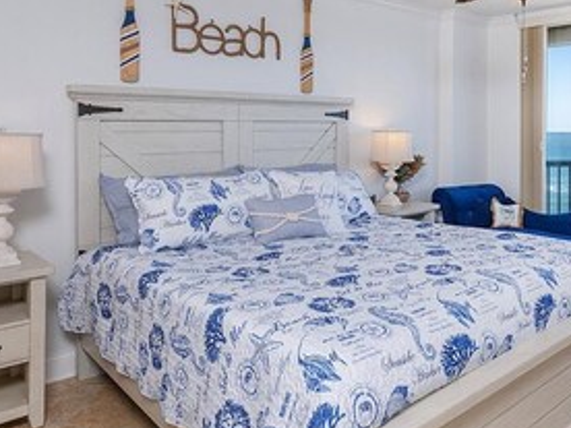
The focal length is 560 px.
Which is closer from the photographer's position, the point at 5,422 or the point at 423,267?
the point at 423,267

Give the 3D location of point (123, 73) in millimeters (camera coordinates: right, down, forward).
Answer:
(-915, -828, 3292)

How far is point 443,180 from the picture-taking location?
5065 mm

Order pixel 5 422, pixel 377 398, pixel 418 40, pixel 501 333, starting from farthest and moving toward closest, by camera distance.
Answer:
pixel 418 40 > pixel 5 422 > pixel 501 333 > pixel 377 398

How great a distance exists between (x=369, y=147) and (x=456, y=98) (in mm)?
1095

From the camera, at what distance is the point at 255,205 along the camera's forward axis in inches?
121

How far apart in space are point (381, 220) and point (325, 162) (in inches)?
31.7

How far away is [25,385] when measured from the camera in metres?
2.89

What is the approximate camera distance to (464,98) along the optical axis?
16.6 ft

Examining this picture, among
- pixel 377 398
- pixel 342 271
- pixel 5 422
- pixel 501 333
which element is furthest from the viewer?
pixel 5 422

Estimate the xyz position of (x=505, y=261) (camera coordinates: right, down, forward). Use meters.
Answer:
(0.96, 0.20, 2.38)

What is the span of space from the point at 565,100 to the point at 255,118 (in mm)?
2960

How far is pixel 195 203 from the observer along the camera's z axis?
9.67ft

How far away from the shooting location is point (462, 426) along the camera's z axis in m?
1.82

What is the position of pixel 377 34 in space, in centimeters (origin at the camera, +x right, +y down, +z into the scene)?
(78, -151, 448)

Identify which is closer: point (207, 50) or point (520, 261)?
point (520, 261)

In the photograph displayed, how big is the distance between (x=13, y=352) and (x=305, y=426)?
167 centimetres

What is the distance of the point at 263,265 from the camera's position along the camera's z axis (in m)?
2.48

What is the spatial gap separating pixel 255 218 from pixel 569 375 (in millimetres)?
1641

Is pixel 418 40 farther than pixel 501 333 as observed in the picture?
Yes

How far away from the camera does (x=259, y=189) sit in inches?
126

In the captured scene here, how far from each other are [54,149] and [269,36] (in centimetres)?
159

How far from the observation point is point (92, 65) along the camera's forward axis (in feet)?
10.5
